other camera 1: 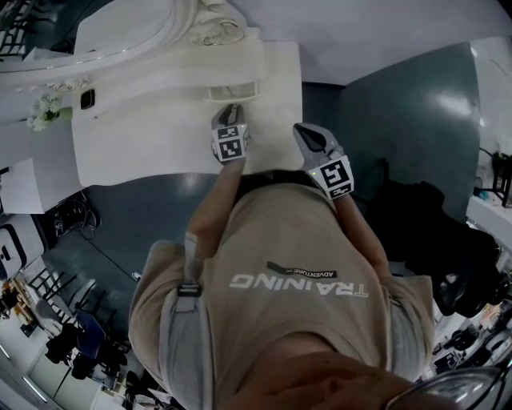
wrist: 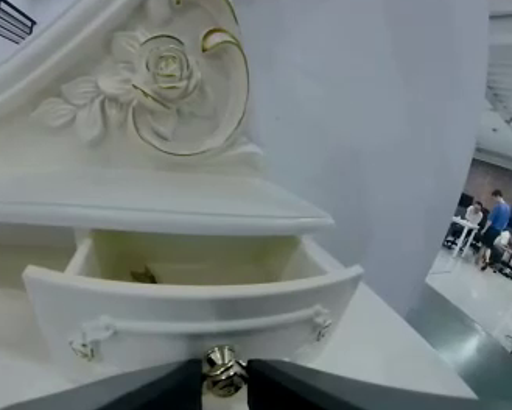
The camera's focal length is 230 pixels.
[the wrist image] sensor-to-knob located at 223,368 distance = 3 inches
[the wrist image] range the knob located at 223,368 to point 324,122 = 13 inches
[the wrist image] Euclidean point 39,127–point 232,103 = 8 inches
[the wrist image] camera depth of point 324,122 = 13 inches
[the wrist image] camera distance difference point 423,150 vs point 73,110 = 9 inches
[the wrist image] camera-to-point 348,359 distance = 6 inches
